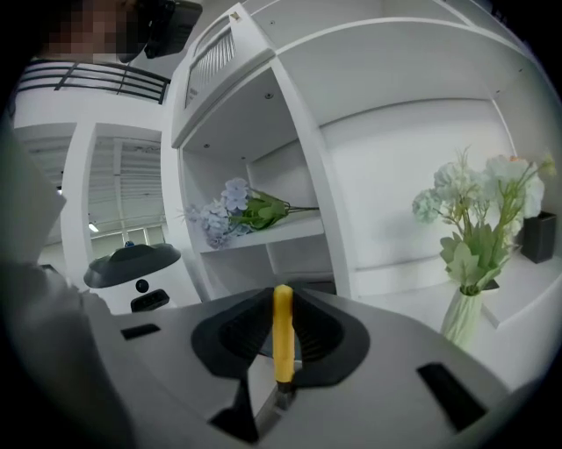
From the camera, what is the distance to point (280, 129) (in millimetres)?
289

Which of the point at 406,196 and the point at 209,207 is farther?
the point at 406,196

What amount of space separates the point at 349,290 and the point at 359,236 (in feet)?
0.84

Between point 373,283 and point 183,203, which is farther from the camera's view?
point 373,283

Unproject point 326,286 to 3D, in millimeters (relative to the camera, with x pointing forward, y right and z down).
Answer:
(313, 108, 159)

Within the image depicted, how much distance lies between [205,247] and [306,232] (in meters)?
0.21

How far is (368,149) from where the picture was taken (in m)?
0.29

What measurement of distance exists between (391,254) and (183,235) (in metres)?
1.19

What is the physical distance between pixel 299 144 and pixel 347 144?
0.454 feet

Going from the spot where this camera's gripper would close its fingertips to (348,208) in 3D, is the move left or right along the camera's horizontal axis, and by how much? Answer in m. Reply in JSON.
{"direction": "right", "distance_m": 0.182}

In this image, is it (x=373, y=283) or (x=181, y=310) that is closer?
(x=181, y=310)

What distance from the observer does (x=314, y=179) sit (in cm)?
12.2

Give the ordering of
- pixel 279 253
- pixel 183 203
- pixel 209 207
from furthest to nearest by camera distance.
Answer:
pixel 279 253
pixel 183 203
pixel 209 207

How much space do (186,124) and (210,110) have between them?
0.224 feet

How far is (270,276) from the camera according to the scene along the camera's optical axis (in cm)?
43.5

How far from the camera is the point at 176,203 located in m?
0.85

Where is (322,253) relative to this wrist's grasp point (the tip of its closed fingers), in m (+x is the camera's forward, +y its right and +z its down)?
(0.275, 0.122, 0.033)

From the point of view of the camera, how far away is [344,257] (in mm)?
121

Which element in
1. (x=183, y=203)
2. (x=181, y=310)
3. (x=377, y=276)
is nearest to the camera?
(x=181, y=310)

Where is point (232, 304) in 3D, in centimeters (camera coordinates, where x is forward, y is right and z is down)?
(7.4, -3.3, 5.1)

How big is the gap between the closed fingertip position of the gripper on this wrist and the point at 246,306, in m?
0.04

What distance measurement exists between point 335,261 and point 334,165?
307 millimetres

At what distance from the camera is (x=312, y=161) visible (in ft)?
0.40

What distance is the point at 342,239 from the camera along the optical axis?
0.395 ft

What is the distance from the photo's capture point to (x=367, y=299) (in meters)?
0.30

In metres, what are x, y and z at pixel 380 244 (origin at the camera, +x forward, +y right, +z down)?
(0.309, 0.260, 0.054)

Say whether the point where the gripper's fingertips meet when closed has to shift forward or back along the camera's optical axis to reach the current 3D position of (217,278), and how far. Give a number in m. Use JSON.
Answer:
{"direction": "forward", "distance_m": 0.165}
